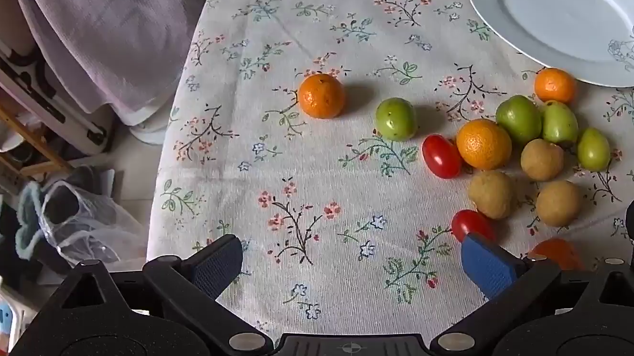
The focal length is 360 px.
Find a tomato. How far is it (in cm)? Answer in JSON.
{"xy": [443, 161], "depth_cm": 21.1}
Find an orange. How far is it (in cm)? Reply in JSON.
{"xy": [483, 144], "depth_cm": 20.0}
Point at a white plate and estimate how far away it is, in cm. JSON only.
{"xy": [557, 10], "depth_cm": 27.9}
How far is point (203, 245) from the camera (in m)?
0.21
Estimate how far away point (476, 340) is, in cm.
6.1
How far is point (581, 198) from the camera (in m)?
0.20
